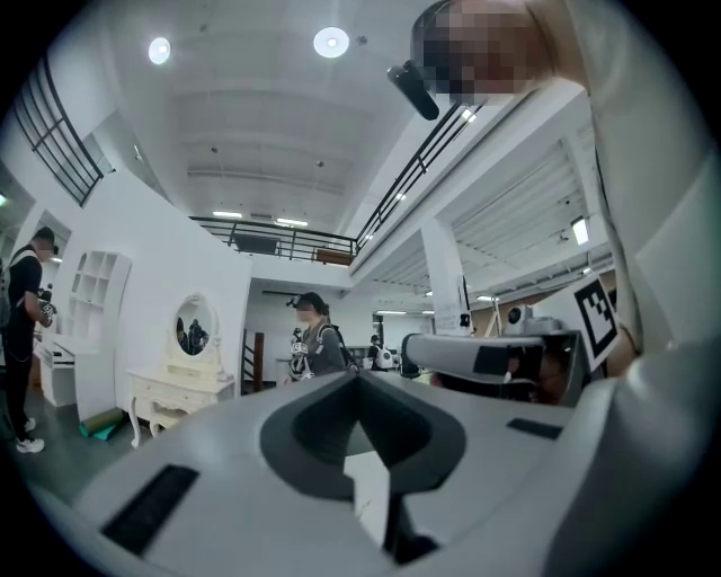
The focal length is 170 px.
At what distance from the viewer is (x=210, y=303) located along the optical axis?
4.746 ft

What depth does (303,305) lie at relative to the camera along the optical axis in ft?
4.298

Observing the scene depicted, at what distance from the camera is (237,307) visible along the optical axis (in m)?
1.580

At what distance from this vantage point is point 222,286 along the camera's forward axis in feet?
5.107

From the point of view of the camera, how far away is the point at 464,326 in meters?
1.197

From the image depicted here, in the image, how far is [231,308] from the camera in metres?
1.548

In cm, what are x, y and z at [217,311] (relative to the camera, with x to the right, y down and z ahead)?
(-148.5, 23.7, 147.0)

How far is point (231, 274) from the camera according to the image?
1.634 meters

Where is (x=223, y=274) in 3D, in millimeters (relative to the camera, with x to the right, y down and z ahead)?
(-1515, -164, 1593)

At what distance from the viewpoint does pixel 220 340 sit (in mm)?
1398

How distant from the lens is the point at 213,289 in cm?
150.7
